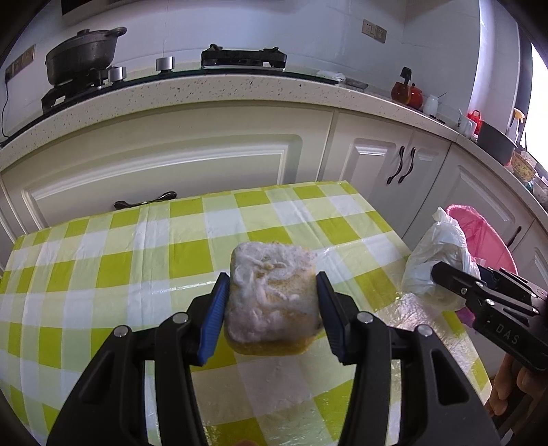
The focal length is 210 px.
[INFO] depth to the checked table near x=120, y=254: 24.2 cm.
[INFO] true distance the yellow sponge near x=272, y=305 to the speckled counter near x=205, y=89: 28.2 cm.
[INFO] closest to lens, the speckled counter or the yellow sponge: The yellow sponge.
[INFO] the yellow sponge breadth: 4.6 cm.
